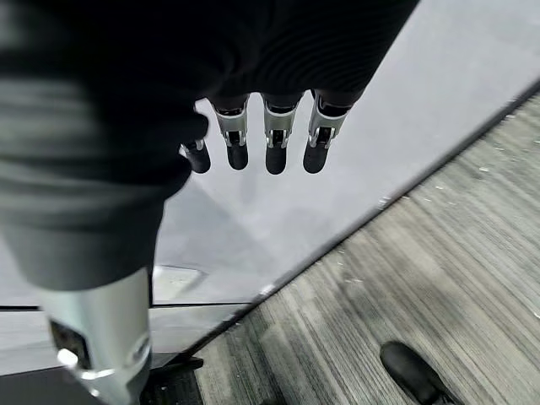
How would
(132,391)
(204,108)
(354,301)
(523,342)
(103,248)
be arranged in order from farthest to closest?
1. (354,301)
2. (523,342)
3. (204,108)
4. (132,391)
5. (103,248)

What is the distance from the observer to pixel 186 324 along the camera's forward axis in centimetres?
72.7

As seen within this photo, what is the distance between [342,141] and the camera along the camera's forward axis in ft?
1.328

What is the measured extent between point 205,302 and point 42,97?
2.185ft

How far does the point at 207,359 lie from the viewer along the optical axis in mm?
859

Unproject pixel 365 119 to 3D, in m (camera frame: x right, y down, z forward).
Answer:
(0.159, -0.140, 0.389)

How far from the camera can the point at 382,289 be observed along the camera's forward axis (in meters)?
0.638

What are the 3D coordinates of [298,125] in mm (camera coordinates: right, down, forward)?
(54, -117, 346)

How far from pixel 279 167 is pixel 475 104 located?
1.593ft

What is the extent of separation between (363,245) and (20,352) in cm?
72.6

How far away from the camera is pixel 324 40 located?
0.248 feet

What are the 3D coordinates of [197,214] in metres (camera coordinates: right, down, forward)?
(-0.089, -0.001, 0.400)

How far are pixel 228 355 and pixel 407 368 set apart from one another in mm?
506

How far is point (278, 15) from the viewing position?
2.55 inches

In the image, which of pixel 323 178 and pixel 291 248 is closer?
pixel 323 178

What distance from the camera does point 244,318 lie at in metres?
0.836

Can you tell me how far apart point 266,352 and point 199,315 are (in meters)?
0.225

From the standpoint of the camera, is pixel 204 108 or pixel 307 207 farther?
pixel 307 207

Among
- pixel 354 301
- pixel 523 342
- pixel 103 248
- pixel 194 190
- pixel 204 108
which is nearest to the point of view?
pixel 103 248

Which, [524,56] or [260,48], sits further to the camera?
[524,56]

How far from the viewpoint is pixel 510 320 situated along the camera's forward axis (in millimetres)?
502

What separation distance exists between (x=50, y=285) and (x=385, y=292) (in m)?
0.692

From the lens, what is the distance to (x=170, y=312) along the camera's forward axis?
630mm
